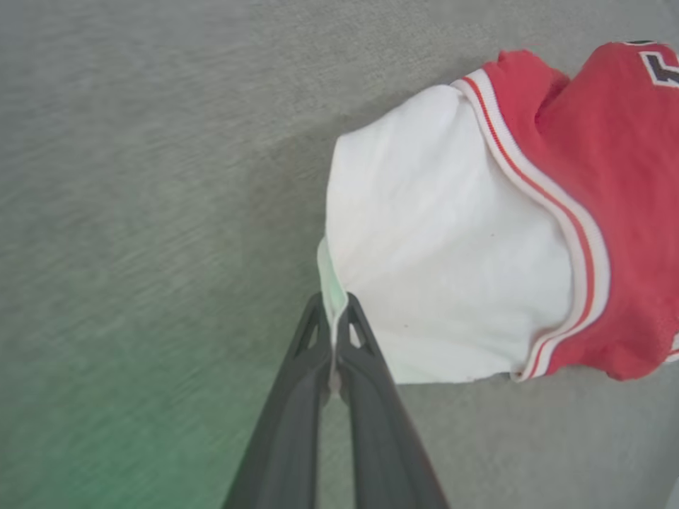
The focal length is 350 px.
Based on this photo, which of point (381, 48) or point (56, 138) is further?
point (381, 48)

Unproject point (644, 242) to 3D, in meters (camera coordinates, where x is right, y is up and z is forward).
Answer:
(0.136, 0.005, 0.150)

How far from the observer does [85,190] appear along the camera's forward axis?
0.105 metres

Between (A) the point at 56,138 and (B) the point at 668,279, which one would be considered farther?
(B) the point at 668,279

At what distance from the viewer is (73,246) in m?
0.100

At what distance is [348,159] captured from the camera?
4.93 inches

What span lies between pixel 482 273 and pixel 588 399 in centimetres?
13.6

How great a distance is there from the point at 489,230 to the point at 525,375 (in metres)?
0.072

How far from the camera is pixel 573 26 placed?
0.949 feet

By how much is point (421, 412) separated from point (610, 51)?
20.0cm

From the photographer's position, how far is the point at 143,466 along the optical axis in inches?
3.72

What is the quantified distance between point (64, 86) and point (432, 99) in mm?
136

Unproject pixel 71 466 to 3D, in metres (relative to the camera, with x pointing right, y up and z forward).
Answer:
(-0.072, -0.057, 0.088)

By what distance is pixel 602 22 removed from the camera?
320mm

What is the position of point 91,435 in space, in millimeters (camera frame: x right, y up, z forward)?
(-68, -50, 91)

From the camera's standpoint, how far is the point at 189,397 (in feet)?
0.339

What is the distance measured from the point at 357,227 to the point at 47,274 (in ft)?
0.310

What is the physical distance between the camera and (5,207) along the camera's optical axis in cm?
9.6

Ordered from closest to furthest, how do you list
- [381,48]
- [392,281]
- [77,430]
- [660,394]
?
1. [77,430]
2. [392,281]
3. [381,48]
4. [660,394]

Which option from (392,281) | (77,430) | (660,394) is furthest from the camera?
(660,394)

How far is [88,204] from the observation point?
10.5 centimetres

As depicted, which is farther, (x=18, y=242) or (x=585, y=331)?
(x=585, y=331)
